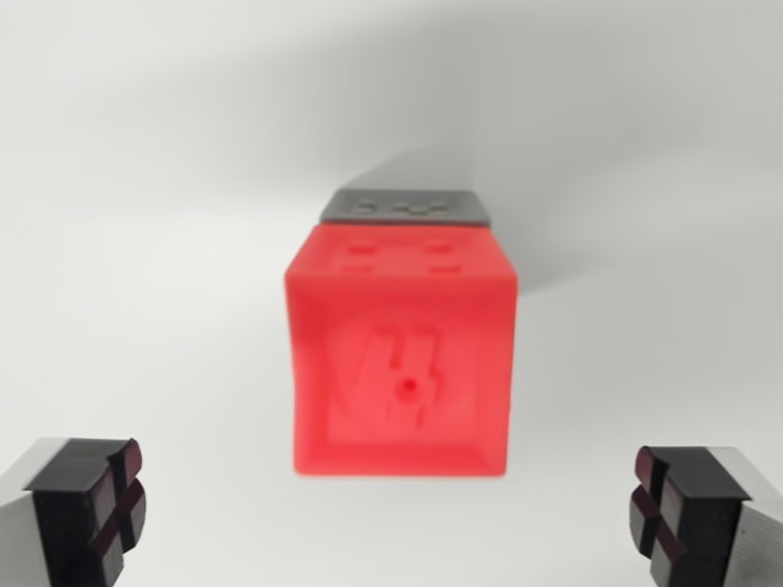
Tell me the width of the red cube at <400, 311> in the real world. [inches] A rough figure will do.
Around 2in, I'd say.
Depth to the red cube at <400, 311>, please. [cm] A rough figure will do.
Close to 15cm.
